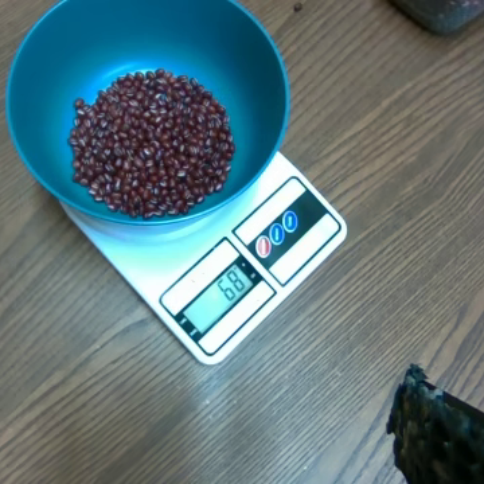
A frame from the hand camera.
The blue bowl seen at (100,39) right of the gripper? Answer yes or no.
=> no
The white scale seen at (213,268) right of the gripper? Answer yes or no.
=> yes
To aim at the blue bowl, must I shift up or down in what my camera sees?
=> up
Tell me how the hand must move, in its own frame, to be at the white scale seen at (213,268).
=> 1.6 cm to the right, 8.1 cm down and 20.2 cm forward
